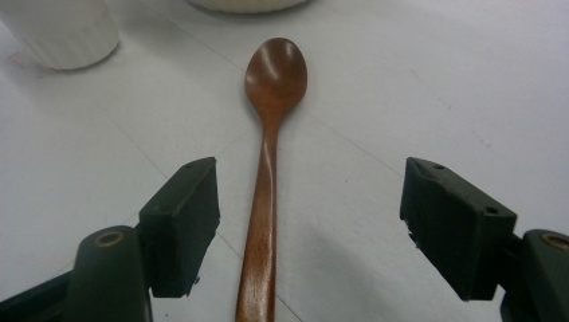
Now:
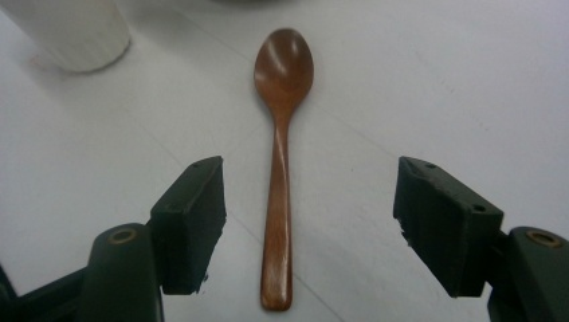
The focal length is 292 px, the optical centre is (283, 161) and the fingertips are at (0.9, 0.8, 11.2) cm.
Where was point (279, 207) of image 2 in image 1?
[263, 217]
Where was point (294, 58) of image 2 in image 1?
[288, 66]
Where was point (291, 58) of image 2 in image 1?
[285, 66]
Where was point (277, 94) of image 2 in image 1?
[268, 100]
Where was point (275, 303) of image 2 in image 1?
out of view
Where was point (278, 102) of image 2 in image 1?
[268, 107]
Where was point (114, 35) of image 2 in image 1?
[102, 35]
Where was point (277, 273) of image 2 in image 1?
[256, 292]
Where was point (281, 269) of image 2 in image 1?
[261, 288]
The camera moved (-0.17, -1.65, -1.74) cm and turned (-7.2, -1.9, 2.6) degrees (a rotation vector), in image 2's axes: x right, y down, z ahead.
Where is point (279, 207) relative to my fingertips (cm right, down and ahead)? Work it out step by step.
In image 1: (263, 217)
Lens distortion: small
With the camera's turn undone = (263, 217) rotated by (7.2, 1.9, -2.6) degrees = (275, 180)
Shift in y = 180 - 207 = -27 px
Pixels from centre = 180 - 161 = 19 px
Depth = (focal length · move down - pixels from centre · move ahead) / shift = (292 · (-1.65) - 19 · (-1.74)) / (-27) = (-481.8 - (-33.06)) / (-27) = -448.74 / (-27) = 16.6 cm
Right of the camera = (x - centre x) · depth / focal length = (279 - 283) · 16.6 / 292 = -0.2 cm
Down from the camera = (y - centre y) · depth / focal length = (207 - 161) · 16.6 / 292 = 2.6 cm
From the fingertips = (right, down, depth) - fingertips = (-0.2, 2.6, 16.6) - (0.9, 0.8, 11.2) = (-1.1, 1.8, 5.4) cm
Between the fingers? no
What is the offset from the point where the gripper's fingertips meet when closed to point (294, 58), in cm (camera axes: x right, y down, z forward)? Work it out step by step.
In image 1: (288, 66)
Lens distortion: small
With the camera's turn undone = (288, 66) rotated by (7.2, 1.9, -2.6) degrees = (293, 23)
Shift in y = 23 - 58 = -35 px
Pixels from centre = 23 - 161 = -138 px
Depth = (focal length · move down - pixels from centre · move ahead) / shift = (292 · (-1.65) - (-138) · (-1.74)) / (-35) = (-481.8 - 240.12) / (-35) = -721.92 / (-35) = 20.6 cm
Right of the camera = (x - centre x) · depth / focal length = (294 - 283) · 20.6 / 292 = 0.8 cm
Down from the camera = (y - centre y) · depth / focal length = (58 - 161) · 20.6 / 292 = -7.3 cm
From the fingertips = (right, down, depth) - fingertips = (0.8, -7.3, 20.6) - (0.9, 0.8, 11.2) = (-0.1, -8.1, 9.4) cm
Between the fingers? no
